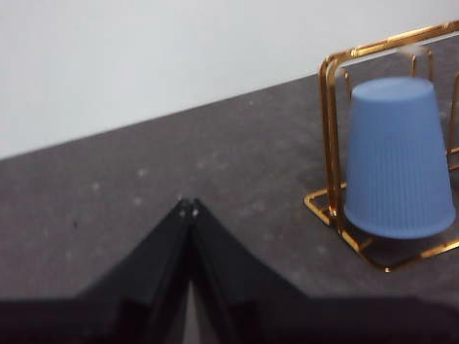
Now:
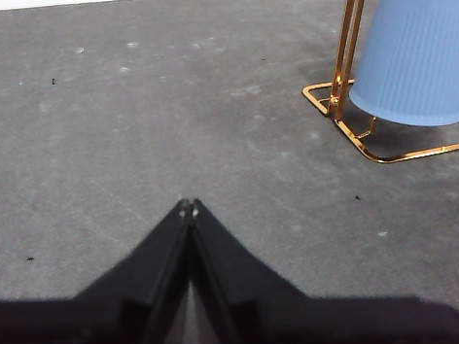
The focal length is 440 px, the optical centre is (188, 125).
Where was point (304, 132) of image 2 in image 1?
[312, 247]
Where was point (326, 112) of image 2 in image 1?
[328, 222]
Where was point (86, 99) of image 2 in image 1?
[107, 240]
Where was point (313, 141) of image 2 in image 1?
[321, 256]
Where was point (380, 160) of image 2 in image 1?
[386, 269]
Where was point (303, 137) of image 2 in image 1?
[312, 253]
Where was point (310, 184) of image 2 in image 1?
hidden
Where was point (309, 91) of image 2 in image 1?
[310, 201]
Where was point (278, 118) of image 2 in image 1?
[286, 234]
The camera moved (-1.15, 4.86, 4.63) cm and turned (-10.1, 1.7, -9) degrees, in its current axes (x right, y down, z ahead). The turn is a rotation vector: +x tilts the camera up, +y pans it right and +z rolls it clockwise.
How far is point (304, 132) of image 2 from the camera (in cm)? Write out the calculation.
In image 1: (312, 247)
Lens distortion: small
Corrected for the turn = (312, 247) rotated by (10.1, -1.7, 9) degrees = (280, 182)
Parallax in y = 182 − 132 = 50 px
Pixels from centre = 182 − 125 = 57 px
Depth = (focal length × move down − pixels from centre × move ahead) / parallax = (440 × 4.86 − 57 × 4.63) / 50 = (2138.4 − 263.91) / 50 = 1874.49 / 50 = 37.5 cm
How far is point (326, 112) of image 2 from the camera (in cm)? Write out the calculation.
In image 1: (328, 222)
Lens distortion: small
Corrected for the turn = (328, 222) rotated by (10.1, -1.7, 9) degrees = (300, 162)
Parallax in y = 162 − 112 = 50 px
Pixels from centre = 162 − 125 = 37 px
Depth = (focal length × move down − pixels from centre × move ahead) / parallax = (440 × 4.86 − 37 × 4.63) / 50 = (2138.4 − 171.31) / 50 = 1967.09 / 50 = 39.3 cm
